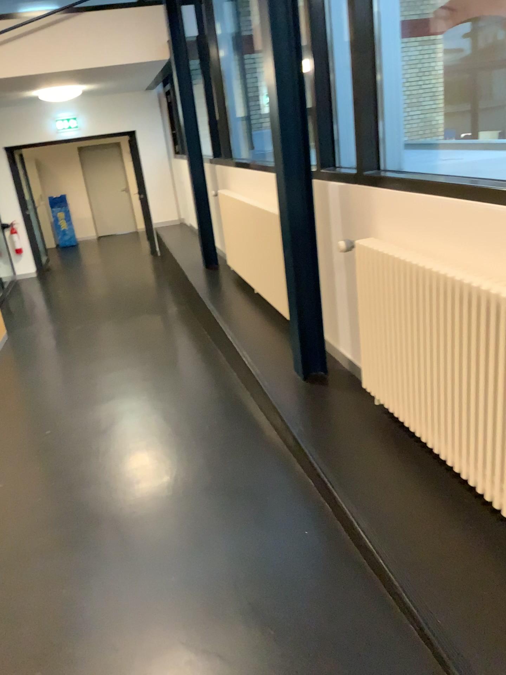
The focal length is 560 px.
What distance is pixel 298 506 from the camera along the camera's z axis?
7.81 ft

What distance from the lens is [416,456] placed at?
7.82ft

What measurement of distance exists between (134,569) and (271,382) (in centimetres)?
138

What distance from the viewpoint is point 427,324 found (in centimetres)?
208

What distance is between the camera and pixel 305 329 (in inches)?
124

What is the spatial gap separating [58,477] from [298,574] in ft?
4.99

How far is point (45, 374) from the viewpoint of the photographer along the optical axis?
184 inches

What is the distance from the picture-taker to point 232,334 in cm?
419

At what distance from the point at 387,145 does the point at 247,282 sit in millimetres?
2243

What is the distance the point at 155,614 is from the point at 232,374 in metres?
2.26

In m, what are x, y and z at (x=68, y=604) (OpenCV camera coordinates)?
(-0.65, 0.97, 2.00)

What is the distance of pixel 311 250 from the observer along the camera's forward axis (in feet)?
10.00

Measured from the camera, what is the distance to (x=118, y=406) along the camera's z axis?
3807mm

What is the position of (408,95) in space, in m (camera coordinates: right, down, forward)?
(0.72, -1.08, 2.59)

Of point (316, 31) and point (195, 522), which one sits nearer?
point (195, 522)

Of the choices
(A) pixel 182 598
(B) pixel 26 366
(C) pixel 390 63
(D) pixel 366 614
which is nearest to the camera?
(D) pixel 366 614

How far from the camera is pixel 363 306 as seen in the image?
2.50 meters

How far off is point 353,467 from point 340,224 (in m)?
1.25

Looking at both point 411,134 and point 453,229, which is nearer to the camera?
point 453,229

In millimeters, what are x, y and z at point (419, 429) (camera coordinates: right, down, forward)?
(692, 413, 2328)

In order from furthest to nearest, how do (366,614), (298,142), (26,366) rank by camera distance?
(26,366)
(298,142)
(366,614)

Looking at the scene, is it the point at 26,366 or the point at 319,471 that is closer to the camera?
the point at 319,471

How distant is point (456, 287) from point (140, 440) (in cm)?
207
